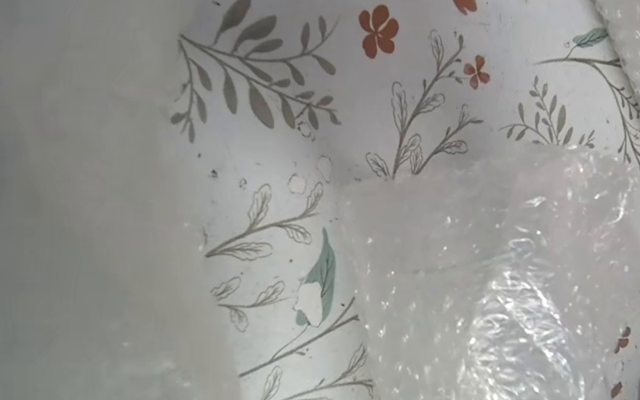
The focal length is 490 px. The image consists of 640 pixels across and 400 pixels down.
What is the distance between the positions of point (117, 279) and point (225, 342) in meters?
0.04

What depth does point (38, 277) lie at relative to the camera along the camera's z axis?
15.7 cm

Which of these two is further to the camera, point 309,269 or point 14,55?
point 309,269

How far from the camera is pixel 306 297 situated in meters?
0.18

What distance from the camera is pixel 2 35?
14.9cm

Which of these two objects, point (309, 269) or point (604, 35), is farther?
point (604, 35)

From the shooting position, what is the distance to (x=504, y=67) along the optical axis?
19.2cm

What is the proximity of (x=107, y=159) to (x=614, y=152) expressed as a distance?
0.21 m

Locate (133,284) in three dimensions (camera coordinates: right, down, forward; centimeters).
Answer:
(-5.7, 2.6, 16.4)

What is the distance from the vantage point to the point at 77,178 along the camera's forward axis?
157 mm

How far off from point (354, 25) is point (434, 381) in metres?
0.12

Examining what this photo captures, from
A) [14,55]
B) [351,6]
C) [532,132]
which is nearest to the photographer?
[14,55]

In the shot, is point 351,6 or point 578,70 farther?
point 578,70

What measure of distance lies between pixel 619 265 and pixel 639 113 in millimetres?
70

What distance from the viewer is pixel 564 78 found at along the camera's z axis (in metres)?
0.20

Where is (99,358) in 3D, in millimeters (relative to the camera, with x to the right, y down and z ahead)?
(-68, 47, 163)

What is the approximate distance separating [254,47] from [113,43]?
40 mm

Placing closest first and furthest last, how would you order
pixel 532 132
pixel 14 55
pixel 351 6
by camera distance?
1. pixel 14 55
2. pixel 351 6
3. pixel 532 132

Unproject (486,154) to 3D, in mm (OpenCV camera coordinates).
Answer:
(69, -18, 195)

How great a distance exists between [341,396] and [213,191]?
0.290 ft

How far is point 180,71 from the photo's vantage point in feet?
0.53

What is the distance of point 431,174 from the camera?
0.618ft

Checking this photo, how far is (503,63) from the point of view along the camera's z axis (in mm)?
192
